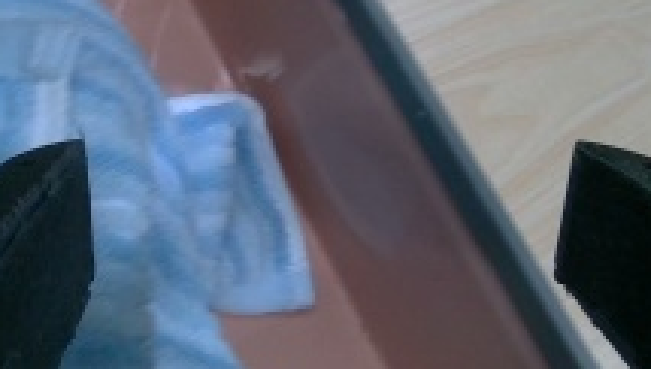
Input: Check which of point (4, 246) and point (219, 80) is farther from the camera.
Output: point (219, 80)
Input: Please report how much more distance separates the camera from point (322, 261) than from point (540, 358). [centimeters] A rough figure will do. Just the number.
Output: 6
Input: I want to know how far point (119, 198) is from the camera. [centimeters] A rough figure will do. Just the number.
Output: 13
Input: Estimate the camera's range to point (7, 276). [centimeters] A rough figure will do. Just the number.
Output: 7
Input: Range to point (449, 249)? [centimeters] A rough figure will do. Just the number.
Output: 18
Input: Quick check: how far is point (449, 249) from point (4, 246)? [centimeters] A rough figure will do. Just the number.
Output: 13
